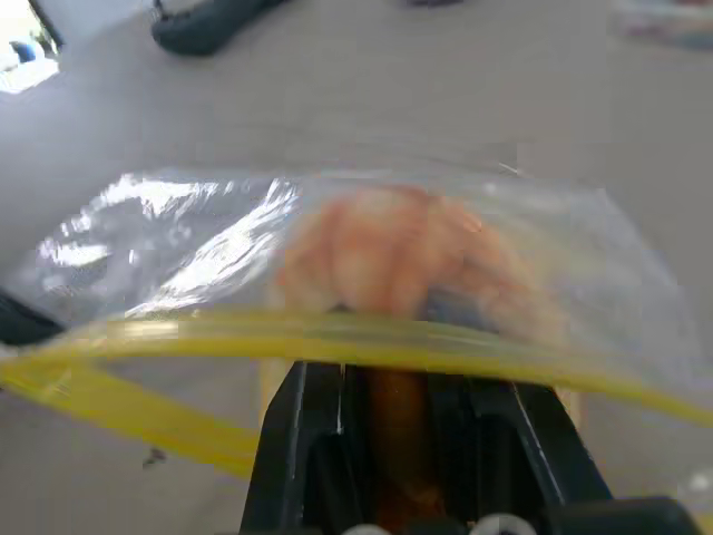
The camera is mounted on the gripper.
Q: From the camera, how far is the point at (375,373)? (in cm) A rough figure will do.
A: 7
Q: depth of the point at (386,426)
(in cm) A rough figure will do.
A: 7
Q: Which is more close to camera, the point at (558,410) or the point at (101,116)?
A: point at (558,410)
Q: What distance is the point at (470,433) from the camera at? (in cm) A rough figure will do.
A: 6
